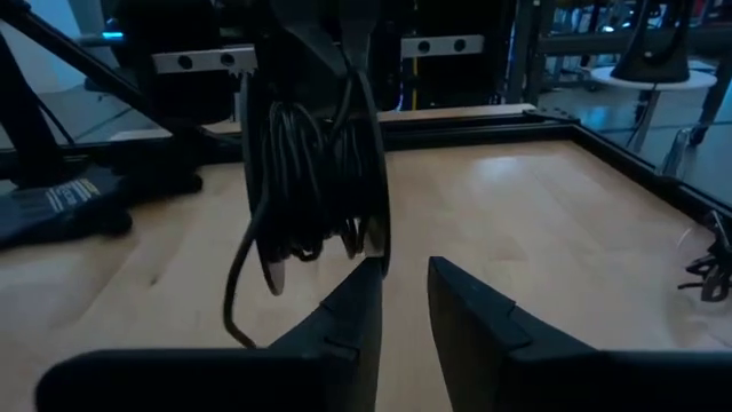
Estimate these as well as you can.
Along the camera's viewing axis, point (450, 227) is 347mm out.
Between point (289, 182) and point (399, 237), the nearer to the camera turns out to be point (289, 182).
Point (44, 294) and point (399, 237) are 292mm apart.
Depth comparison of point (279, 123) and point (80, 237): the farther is point (80, 237).
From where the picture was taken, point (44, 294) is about 293mm away.
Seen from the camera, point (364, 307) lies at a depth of 72mm.
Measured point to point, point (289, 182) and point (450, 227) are 257mm apart.
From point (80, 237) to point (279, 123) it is 361mm.
